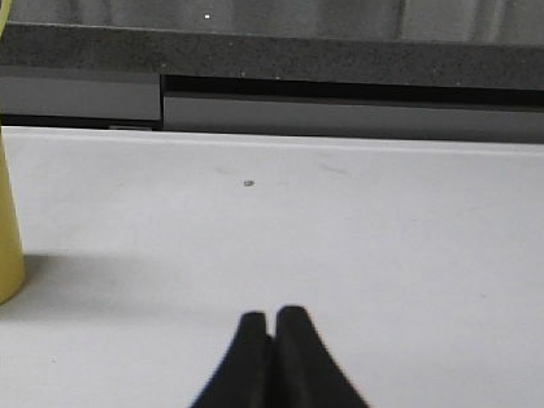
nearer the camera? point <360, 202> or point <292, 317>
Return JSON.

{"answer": "point <292, 317>"}

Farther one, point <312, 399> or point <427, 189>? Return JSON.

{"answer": "point <427, 189>"}

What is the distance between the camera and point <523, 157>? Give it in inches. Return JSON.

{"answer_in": 22.5}

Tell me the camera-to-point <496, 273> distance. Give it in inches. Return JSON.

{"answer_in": 16.5}

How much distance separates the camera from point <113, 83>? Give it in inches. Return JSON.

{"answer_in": 22.6}

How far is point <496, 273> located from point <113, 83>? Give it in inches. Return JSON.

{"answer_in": 14.3}

